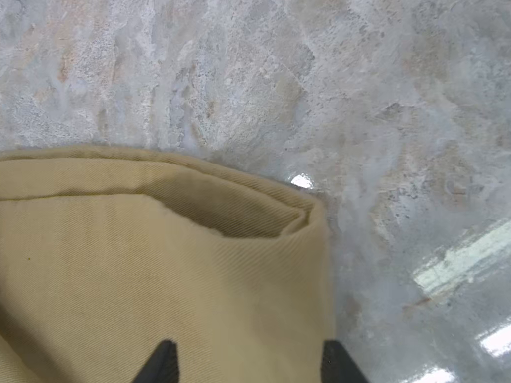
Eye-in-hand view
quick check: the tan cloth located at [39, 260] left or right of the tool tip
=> left
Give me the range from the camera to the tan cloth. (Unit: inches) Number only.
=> 10.3
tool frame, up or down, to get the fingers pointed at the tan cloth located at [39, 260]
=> down
